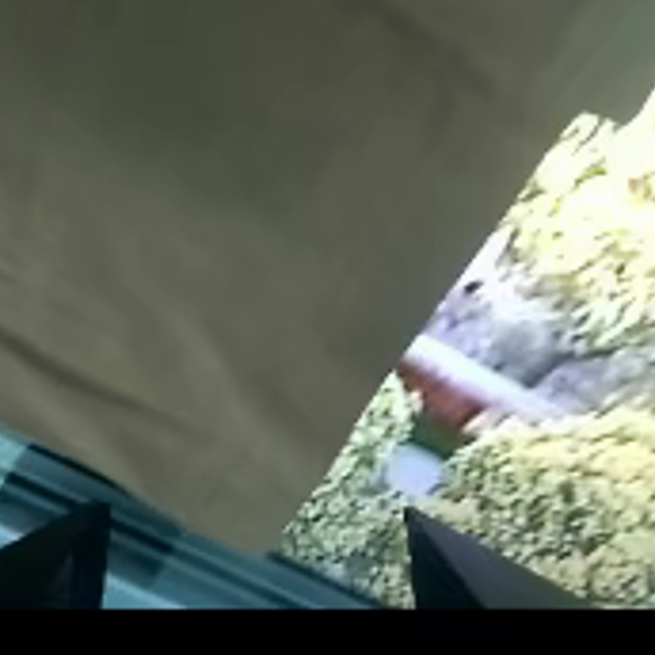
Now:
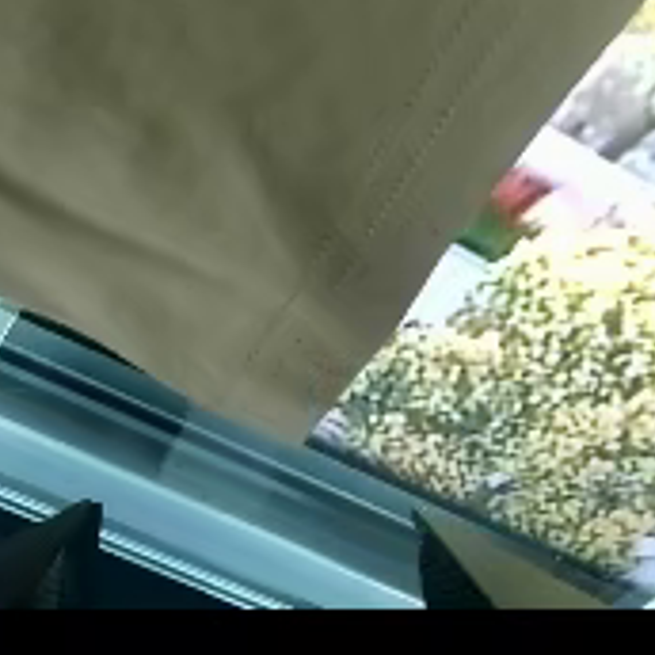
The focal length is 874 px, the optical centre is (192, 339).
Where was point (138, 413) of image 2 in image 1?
[131, 529]
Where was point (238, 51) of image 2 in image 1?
[200, 268]
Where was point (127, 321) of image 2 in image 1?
[122, 456]
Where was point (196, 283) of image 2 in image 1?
[174, 427]
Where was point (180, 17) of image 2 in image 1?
[160, 246]
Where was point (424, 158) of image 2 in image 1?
[334, 341]
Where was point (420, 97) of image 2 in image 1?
[327, 301]
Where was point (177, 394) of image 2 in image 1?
[161, 514]
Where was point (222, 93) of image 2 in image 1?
[190, 295]
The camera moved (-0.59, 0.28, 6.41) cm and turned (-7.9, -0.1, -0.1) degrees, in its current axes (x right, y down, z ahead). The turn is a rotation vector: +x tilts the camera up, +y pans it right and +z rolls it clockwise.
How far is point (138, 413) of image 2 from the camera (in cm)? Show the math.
In image 1: (131, 529)
Lens distortion: small
Without the rotation = (131, 529) rotated by (7.9, 0.1, 0.1) degrees = (134, 406)
Shift in y = 406 - 413 = -7 px, too small to triangulate
Depth by eye ≈ 24.9 cm
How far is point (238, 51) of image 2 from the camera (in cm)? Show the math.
In image 1: (200, 268)
Lens distortion: small
Without the rotation = (200, 268) rotated by (7.9, 0.1, 0.1) degrees = (202, 145)
Shift in y = 145 - 51 = 94 px
Pixels from centre = 145 - 339 = -194 px
Depth = (focal length × move down - pixels from centre × move ahead) / shift = (874 × 0.28 - (-194) × 6.41) / 94 = (244.72 - (-1243.54)) / 94 = 1488.26 / 94 = 15.8 cm
